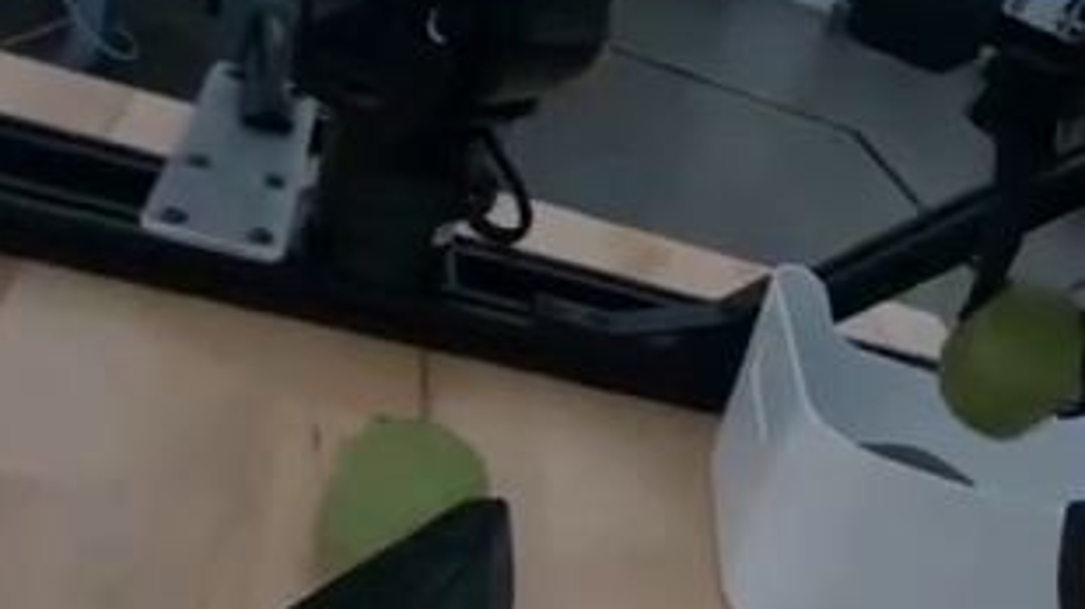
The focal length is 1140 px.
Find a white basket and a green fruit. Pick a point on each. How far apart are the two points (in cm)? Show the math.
White basket: pixel (890, 565), depth ≈ 35.1 cm
Green fruit: pixel (1016, 348), depth ≈ 36.4 cm
Offset in the image plane ≈ 8.0 cm
Depth offset = 36.4 - 35.1 = 1.3 cm
Straight-line distance = √(offset in the image plane² + depth offset²) = √(8.0² + 1.3²) = 8.1 cm
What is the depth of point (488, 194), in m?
0.44
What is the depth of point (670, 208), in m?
2.88
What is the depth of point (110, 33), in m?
2.56
